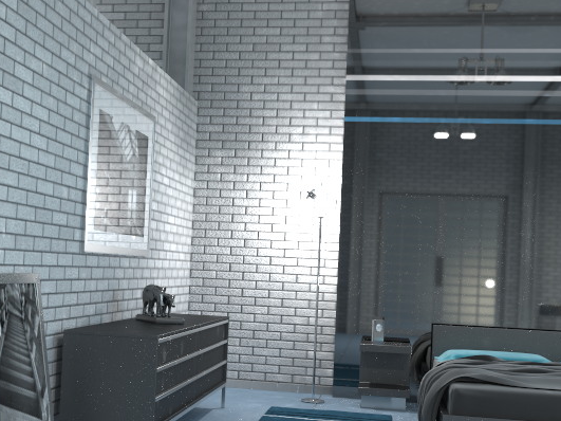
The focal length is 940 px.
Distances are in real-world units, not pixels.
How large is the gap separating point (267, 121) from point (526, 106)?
84.3 inches

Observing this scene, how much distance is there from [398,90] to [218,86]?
157 centimetres

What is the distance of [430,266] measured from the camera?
788 cm

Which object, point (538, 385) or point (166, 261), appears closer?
point (538, 385)

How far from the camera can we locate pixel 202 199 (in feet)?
27.2

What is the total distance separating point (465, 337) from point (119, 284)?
305cm

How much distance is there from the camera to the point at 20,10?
14.0ft

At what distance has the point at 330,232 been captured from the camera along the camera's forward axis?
8135 mm

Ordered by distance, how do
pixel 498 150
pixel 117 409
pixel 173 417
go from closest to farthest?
1. pixel 117 409
2. pixel 173 417
3. pixel 498 150

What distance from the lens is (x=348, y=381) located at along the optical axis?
7.88 metres

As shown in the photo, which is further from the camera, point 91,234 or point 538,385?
point 538,385

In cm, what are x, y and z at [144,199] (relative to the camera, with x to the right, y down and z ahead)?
(-96, -8, 652)

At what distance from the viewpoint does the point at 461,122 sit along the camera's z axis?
7.93m

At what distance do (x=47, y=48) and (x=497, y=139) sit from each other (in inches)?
173

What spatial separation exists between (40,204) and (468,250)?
4270 mm

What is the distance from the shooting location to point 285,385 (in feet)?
26.5

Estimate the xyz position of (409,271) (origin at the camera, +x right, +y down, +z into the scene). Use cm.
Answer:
(106, 51, 789)

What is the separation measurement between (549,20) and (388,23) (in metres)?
1.29

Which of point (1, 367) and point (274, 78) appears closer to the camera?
point (1, 367)

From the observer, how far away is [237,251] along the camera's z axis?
8.21 m

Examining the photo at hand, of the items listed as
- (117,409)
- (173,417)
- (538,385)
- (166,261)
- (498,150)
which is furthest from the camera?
(498,150)

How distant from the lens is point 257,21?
328 inches

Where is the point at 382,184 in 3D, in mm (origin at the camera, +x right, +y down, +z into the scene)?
(849, -214, 7960)
